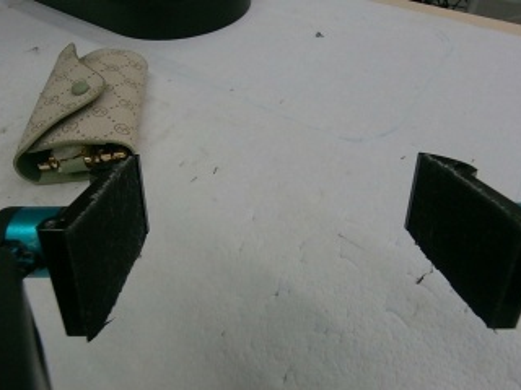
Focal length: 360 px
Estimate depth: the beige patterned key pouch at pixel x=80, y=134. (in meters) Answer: around 0.185 m
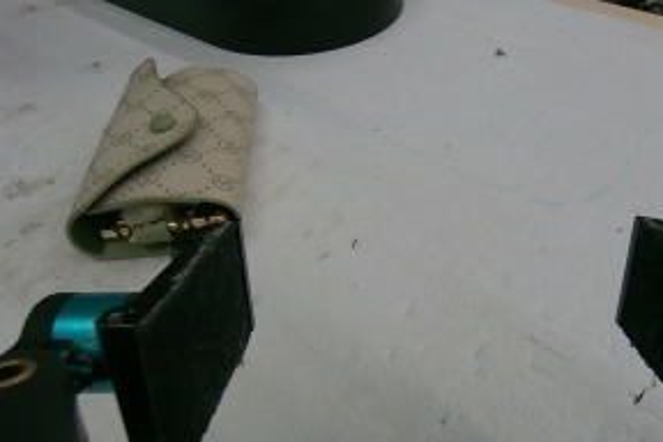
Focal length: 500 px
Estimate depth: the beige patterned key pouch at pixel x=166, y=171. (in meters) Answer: around 0.188 m
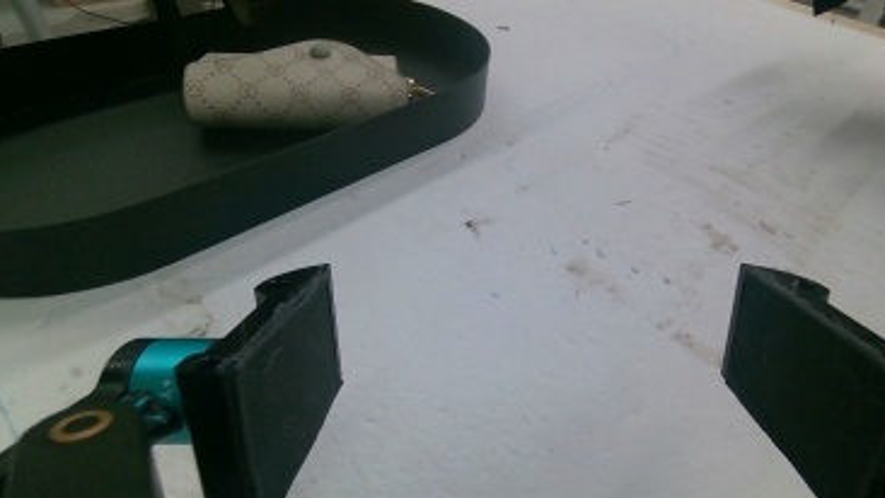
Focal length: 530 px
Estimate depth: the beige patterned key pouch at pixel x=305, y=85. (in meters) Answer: around 0.257 m
